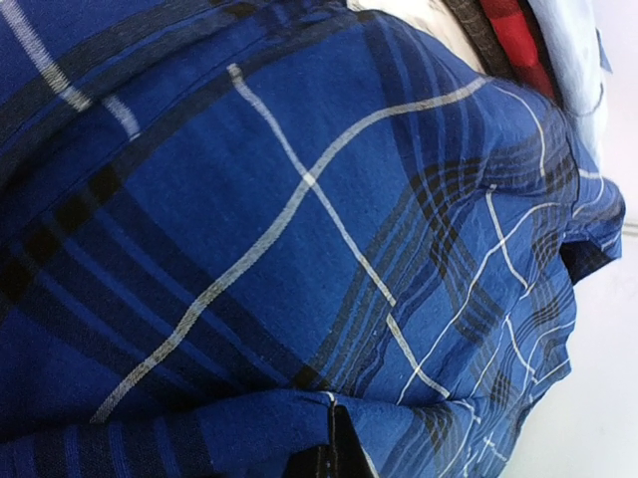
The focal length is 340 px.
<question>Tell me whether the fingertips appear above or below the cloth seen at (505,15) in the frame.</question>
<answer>Below.</answer>
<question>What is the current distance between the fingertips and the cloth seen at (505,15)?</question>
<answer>Approx. 8.7 inches.</answer>
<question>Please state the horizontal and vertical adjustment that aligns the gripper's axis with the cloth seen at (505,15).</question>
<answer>4.1 inches right / 5.9 inches up.</answer>
